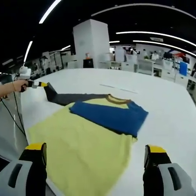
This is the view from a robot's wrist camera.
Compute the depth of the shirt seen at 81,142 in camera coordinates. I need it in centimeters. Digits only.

22.7

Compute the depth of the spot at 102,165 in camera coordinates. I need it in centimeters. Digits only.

16.1

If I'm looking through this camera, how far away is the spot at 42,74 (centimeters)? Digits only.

445.8

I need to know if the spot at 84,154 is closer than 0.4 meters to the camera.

Yes

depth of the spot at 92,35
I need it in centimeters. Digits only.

242.3

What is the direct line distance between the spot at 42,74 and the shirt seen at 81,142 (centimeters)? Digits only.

566.5

